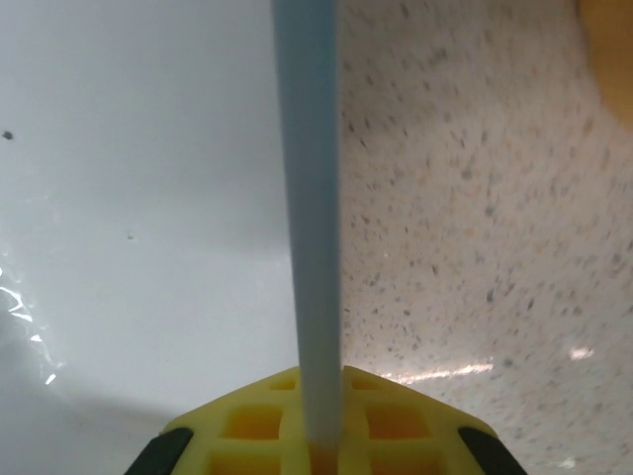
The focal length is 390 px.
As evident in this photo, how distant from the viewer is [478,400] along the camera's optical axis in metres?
0.17

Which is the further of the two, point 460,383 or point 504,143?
point 460,383

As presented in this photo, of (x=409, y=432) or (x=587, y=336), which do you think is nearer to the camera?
(x=409, y=432)

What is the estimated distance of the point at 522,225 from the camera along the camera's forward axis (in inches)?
5.84

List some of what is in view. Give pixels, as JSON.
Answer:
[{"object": "white tray", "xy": [309, 198]}]

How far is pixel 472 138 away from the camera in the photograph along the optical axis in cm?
14.3

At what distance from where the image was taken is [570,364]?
16.2 centimetres

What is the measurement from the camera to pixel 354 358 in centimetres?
18.0

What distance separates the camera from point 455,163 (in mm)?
147

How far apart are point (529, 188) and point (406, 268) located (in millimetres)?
56

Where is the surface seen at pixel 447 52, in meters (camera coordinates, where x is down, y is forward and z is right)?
(-0.067, 0.137, 0.046)

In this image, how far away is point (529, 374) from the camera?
167 mm

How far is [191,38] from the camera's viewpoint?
0.15 meters

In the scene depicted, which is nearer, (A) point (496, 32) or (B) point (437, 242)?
(A) point (496, 32)

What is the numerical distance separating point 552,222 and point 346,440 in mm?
127

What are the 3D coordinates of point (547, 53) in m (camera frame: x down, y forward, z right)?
(-0.064, 0.131, 0.079)

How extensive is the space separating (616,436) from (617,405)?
16 millimetres
